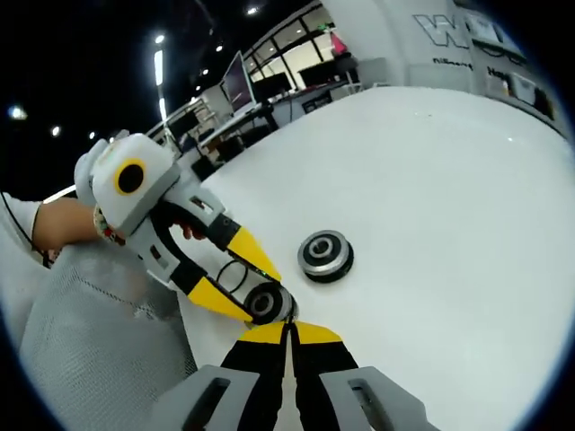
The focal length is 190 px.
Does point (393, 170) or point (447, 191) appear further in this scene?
point (393, 170)

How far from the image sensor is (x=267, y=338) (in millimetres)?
80

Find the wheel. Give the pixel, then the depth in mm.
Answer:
[267,303], 131 mm

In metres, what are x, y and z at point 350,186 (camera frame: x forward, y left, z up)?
(0.221, -0.075, 0.052)

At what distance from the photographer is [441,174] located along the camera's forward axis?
0.537ft

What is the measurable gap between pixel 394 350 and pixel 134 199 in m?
0.21

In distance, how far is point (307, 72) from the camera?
2262mm

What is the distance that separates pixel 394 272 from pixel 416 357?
67 mm

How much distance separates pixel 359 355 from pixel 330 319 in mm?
36

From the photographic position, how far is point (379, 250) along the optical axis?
14.5 cm

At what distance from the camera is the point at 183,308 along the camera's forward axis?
7.87 inches

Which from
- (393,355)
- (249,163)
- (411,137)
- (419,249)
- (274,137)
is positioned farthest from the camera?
(274,137)

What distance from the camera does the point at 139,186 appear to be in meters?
0.11

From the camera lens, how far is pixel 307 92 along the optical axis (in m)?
1.70

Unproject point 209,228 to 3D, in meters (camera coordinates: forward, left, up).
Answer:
(0.139, 0.062, 0.000)

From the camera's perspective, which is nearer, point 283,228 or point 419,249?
point 419,249

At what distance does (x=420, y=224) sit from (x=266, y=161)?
368mm

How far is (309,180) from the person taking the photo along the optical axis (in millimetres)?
273
